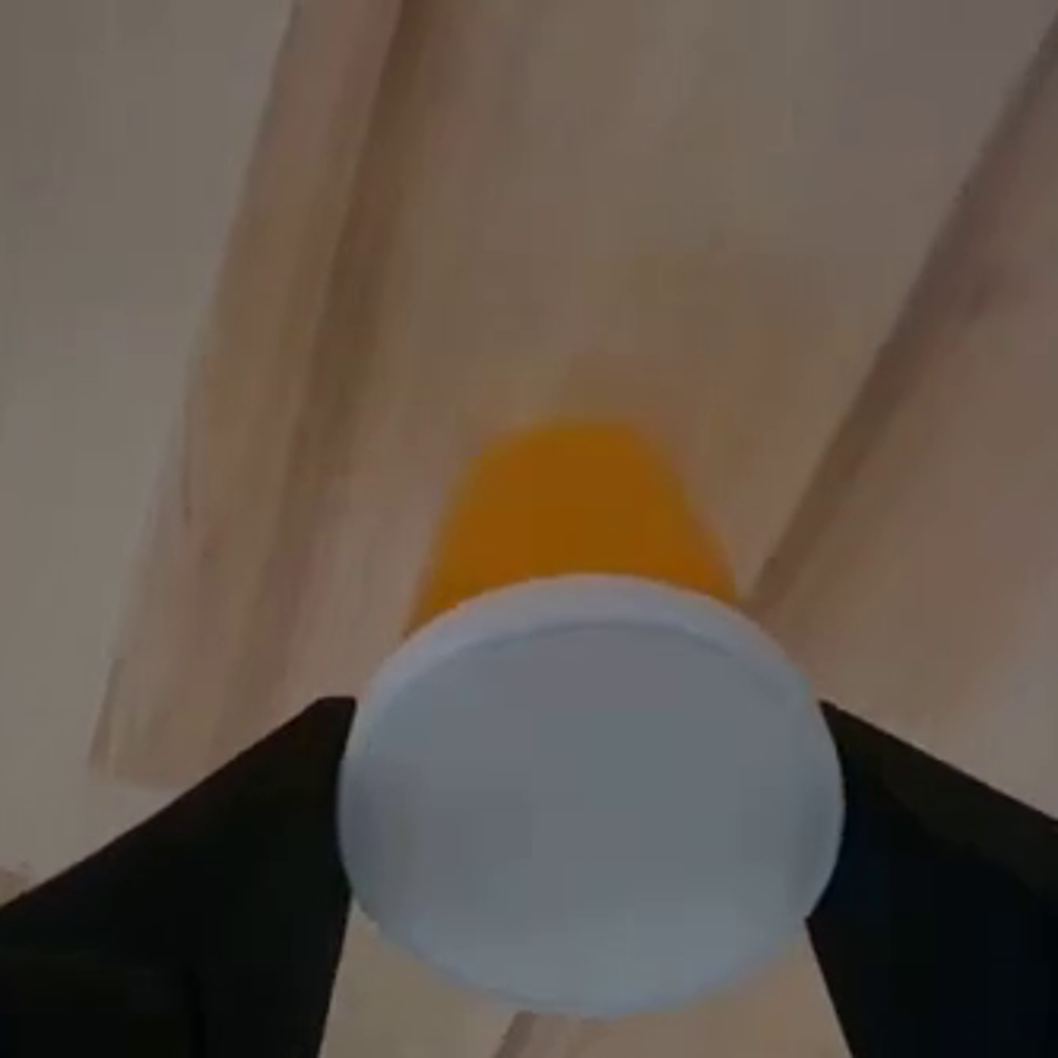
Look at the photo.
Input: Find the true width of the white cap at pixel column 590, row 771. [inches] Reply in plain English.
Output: The white cap at pixel column 590, row 771 is approximately 1.6 in in width.
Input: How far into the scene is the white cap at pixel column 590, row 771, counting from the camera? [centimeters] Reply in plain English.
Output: The distance from the camera to the white cap at pixel column 590, row 771 is 8.5 cm.
